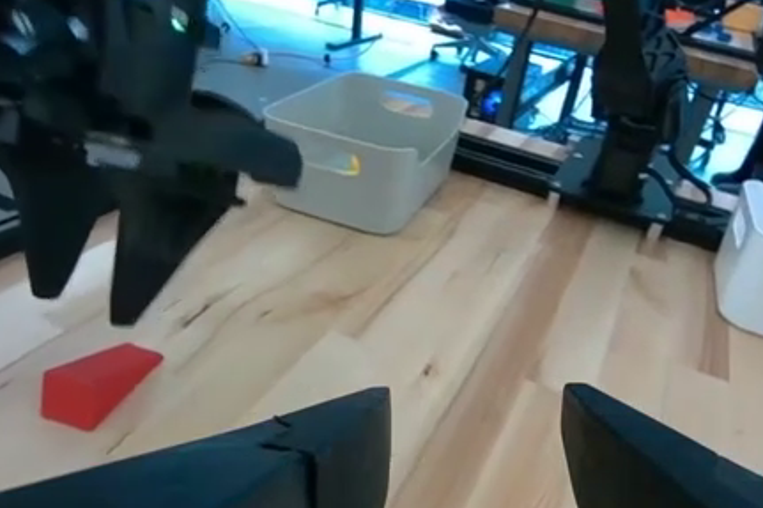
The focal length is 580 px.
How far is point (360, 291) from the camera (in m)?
0.428
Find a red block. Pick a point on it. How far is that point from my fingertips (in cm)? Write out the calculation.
Where the fingertips would meet: at (477, 412), depth ≈ 11.0 cm
Red block: at (89, 384), depth ≈ 29.5 cm
Forward = object depth − fingertip depth = 29.5 − 11.0 = 18.5 cm
Right of the fingertips ≈ -18.3 cm
Down from the fingertips ≈ 1.9 cm
Distance = √(forward² + right² + down²) = √(18.5² + (-18.3)² + 1.9²) = 26.1 cm
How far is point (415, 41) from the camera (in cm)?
437.1
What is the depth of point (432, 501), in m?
0.290
